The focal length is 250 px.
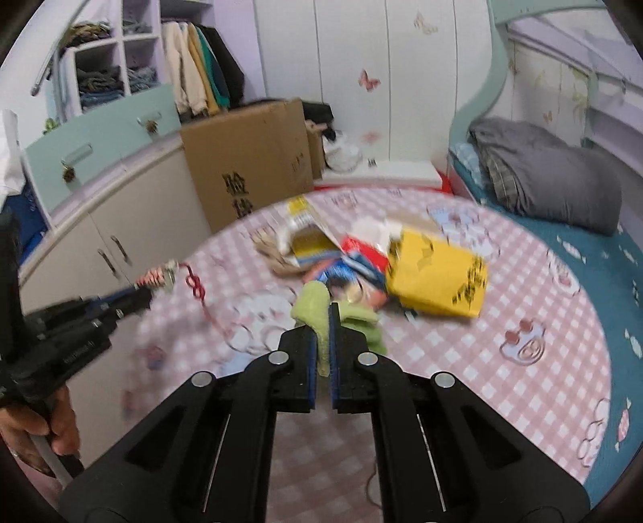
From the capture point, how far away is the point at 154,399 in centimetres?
15.6

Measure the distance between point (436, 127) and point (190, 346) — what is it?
5.008 ft

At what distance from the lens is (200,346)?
0.205 meters

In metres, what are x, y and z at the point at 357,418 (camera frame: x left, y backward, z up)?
(-0.025, -0.147, -0.124)

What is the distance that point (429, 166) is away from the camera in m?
1.295

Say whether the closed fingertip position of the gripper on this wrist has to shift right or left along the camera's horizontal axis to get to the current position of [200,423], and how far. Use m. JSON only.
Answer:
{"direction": "left", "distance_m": 0.034}

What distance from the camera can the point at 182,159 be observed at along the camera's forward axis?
0.885 meters

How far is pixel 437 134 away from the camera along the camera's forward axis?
1255mm

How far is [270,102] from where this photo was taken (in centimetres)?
119.2

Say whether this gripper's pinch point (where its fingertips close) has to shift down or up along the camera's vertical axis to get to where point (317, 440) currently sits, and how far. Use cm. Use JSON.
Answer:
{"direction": "down", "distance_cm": 10.0}

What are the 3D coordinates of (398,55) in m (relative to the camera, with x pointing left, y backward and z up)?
(-0.412, -1.014, 1.046)

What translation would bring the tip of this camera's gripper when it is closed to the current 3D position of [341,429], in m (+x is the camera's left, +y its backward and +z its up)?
(-0.012, -0.012, -0.093)

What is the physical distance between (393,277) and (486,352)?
0.112 m

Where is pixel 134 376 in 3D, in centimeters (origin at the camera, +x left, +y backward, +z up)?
(19.1, -17.2, -13.2)

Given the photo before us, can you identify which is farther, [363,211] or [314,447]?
[363,211]

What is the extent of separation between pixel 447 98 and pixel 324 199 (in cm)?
125.0

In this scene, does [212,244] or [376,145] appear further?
[376,145]

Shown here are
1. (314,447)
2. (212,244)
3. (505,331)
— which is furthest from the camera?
(212,244)

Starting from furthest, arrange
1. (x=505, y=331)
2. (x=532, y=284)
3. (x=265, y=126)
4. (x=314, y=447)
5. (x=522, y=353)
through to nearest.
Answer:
(x=265, y=126)
(x=532, y=284)
(x=505, y=331)
(x=522, y=353)
(x=314, y=447)

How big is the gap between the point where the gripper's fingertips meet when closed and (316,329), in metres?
0.022

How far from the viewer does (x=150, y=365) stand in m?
0.185

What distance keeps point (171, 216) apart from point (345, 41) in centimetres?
125.6

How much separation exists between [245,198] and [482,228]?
2.834ft

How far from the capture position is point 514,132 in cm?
88.4

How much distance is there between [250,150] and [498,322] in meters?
0.868

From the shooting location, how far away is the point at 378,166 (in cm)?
133.8

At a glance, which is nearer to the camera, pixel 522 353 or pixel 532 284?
pixel 522 353
